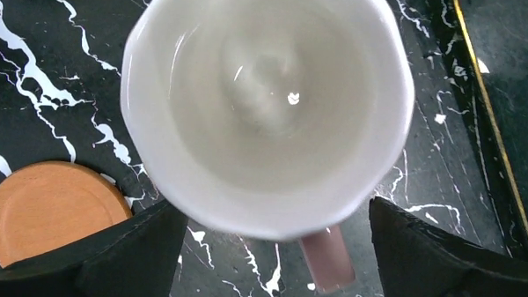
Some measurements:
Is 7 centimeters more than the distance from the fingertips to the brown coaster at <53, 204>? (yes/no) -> no
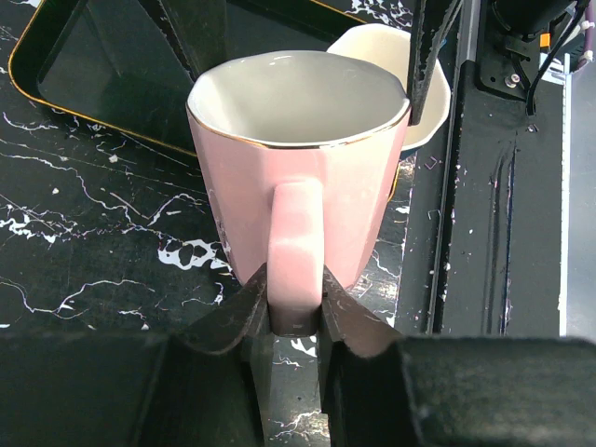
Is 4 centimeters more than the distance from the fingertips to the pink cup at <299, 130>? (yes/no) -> no
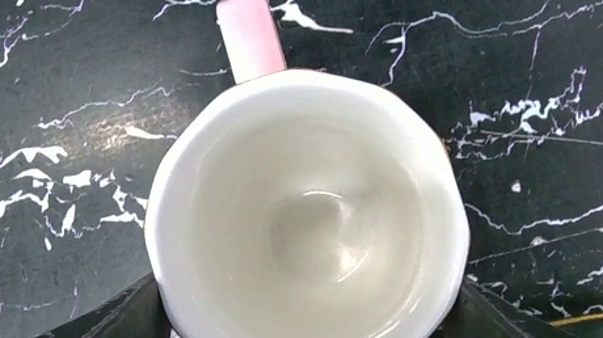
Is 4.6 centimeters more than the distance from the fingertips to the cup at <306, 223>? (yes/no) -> yes
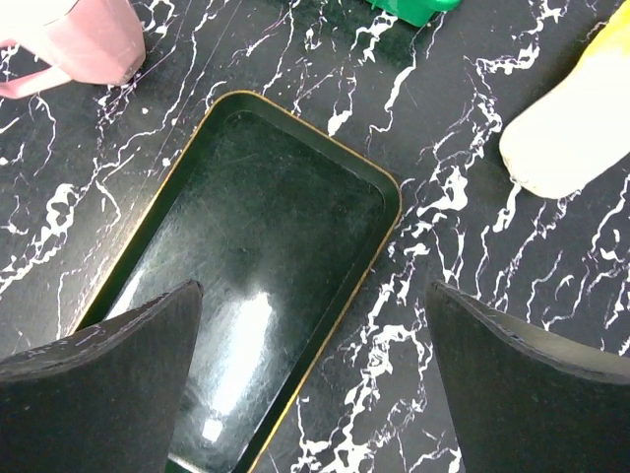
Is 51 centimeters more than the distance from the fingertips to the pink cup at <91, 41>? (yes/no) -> yes
